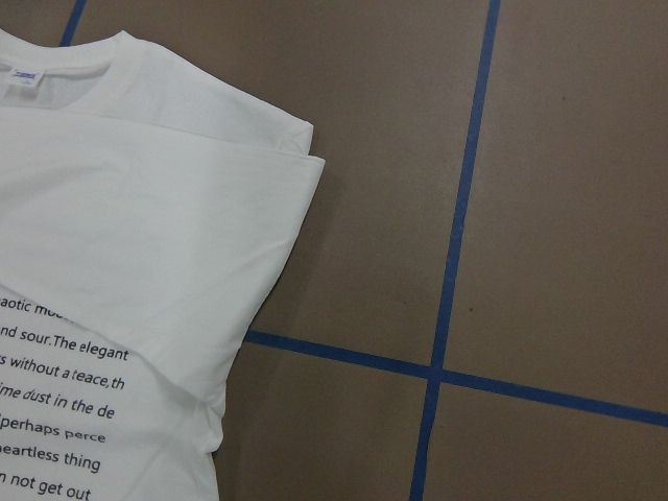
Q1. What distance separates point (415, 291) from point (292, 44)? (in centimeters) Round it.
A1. Approximately 26cm

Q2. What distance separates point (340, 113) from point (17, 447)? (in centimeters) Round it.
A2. Approximately 38cm

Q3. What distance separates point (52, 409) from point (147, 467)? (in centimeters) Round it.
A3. Approximately 9cm

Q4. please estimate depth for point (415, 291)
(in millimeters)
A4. Approximately 401mm

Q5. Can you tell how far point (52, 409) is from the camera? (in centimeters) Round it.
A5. Approximately 37cm

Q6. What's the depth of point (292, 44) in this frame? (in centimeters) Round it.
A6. Approximately 46cm

